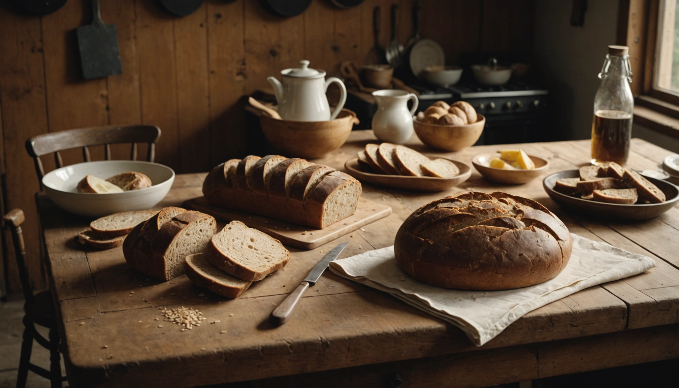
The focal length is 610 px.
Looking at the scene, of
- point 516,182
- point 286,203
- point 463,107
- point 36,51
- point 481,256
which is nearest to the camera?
point 481,256

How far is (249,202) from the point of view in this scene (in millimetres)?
1518

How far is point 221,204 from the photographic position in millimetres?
1579

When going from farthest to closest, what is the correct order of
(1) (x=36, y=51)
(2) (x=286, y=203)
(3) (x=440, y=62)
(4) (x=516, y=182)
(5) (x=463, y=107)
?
(3) (x=440, y=62), (1) (x=36, y=51), (5) (x=463, y=107), (4) (x=516, y=182), (2) (x=286, y=203)

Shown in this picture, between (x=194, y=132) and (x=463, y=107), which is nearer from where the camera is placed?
(x=463, y=107)

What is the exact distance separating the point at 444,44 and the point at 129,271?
9.92ft

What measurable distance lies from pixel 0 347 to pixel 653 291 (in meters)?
2.75

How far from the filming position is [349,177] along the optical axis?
1.50 m

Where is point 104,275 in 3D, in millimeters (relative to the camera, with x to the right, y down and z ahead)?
(-464, 161, 1197)

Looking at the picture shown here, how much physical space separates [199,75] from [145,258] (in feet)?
7.96

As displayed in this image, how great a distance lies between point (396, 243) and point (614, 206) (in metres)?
0.59

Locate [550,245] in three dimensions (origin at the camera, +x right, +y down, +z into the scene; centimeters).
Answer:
(39, 9, 111)

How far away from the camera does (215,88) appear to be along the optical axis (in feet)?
11.4

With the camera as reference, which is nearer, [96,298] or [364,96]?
[96,298]

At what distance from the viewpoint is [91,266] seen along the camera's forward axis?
4.09ft

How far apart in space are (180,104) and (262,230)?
2.21 m

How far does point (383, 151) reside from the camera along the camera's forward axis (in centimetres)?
181

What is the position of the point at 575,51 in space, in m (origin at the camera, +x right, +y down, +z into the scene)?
(1.34, -0.81, 3.44)

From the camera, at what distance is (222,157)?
3.61 meters

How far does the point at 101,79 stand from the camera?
325cm

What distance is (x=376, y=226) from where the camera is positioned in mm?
1485

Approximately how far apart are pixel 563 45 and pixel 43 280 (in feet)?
10.6

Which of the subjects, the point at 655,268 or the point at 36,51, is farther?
the point at 36,51
